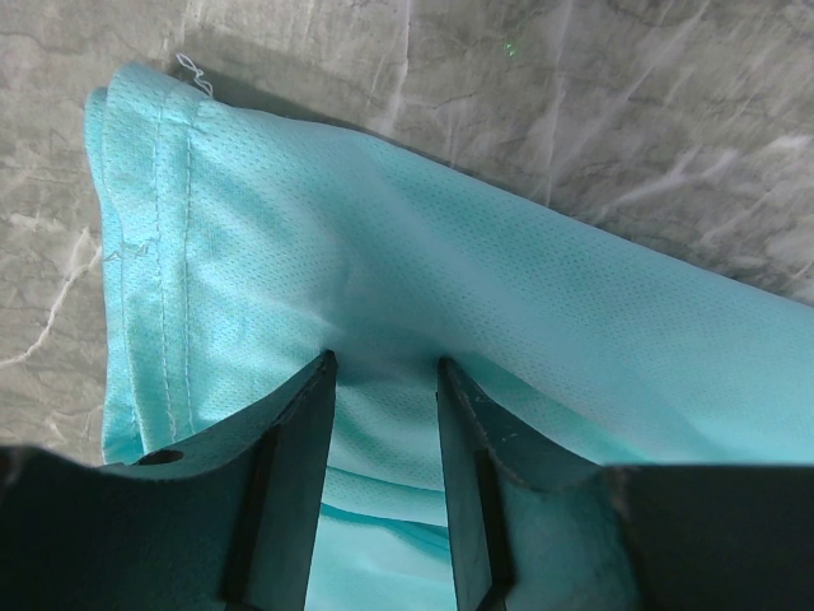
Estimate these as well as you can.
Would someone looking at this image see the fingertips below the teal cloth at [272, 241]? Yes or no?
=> yes
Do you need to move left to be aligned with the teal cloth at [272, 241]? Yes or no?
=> yes
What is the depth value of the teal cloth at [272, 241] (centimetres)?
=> 12.3
